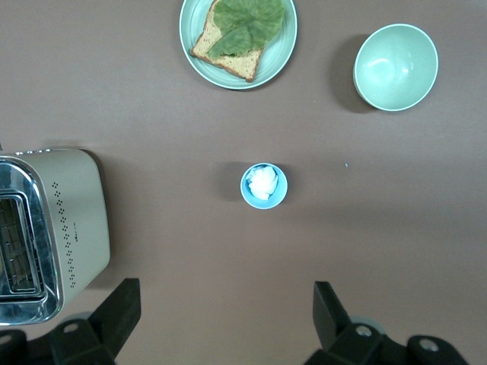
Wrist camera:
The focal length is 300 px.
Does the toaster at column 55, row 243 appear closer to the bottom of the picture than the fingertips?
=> Nope.
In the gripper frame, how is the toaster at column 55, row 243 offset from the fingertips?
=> Left by 0.264 metres, down by 0.043 metres, forward by 0.252 metres.
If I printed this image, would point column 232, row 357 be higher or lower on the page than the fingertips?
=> Lower.
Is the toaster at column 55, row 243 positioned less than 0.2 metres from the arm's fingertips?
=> Nope.
